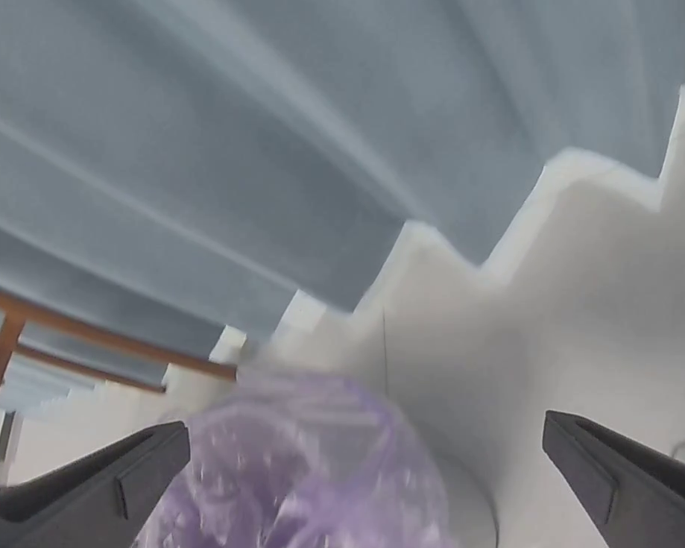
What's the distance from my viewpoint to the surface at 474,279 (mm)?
458
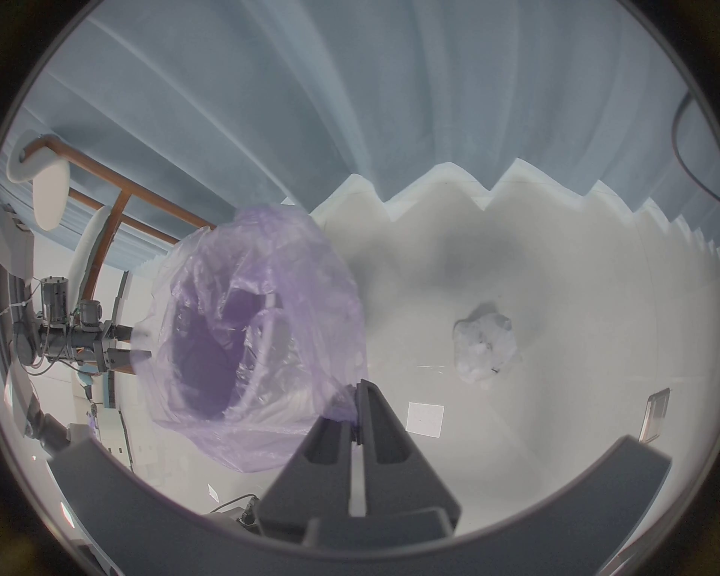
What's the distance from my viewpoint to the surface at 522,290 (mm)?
269
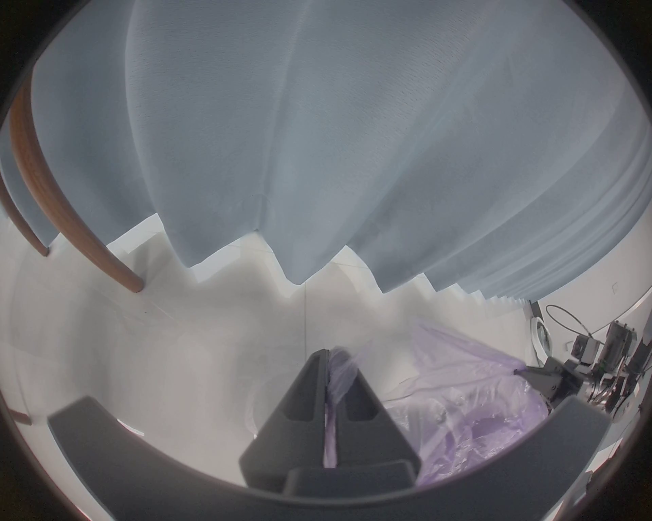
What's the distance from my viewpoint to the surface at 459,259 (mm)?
350
